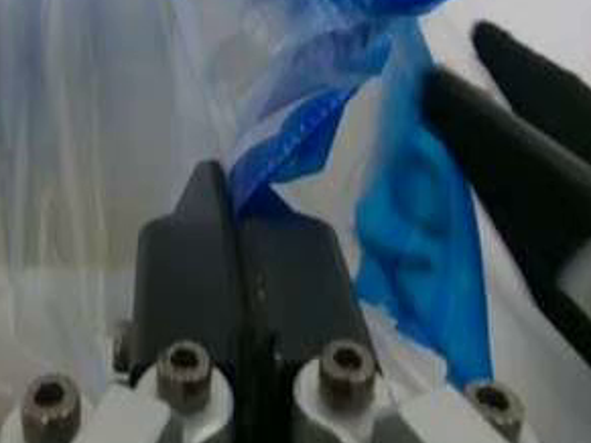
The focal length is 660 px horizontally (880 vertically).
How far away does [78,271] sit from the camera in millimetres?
248

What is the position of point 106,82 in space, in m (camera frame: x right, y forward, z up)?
(-0.069, 0.235, 0.038)

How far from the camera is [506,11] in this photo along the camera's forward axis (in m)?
0.443

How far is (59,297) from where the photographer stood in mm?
245

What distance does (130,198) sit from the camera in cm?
25.1

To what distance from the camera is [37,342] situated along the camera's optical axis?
0.799 ft

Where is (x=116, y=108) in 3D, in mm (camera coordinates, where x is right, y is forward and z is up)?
(-66, 239, 31)

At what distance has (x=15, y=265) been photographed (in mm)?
234

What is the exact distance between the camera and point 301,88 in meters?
0.131

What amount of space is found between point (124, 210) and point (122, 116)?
0.093 feet

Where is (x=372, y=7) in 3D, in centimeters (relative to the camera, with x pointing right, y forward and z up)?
(1.4, 13.3, 3.1)

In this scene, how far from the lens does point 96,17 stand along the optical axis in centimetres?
22.8

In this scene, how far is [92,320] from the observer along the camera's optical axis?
0.833 ft

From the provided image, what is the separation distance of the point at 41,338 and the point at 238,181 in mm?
150

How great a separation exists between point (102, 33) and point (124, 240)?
62 millimetres
